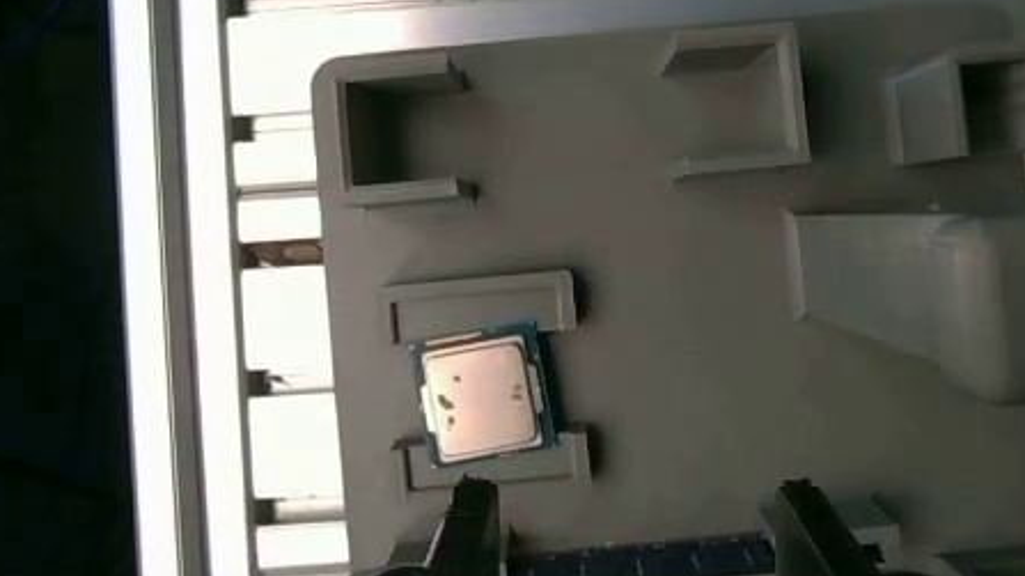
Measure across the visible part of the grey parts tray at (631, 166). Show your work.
True size ≈ 15.4 cm
Opposite edges: (664, 29), (704, 533)
Size in the image = √((704 - 664)² + (533 - 29)²) = 506 px
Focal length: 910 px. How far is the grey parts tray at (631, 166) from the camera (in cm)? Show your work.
Distance from the camera = focal length × true size / size in the image = 910 × 15.4 / 506 = 27.7 cm
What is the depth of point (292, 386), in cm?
28.4
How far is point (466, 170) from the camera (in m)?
0.278
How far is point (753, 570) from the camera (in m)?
0.253
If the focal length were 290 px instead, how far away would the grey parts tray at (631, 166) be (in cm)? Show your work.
Distance from the camera = focal length × true size / size in the image = 290 × 15.4 / 506 = 8.8 cm
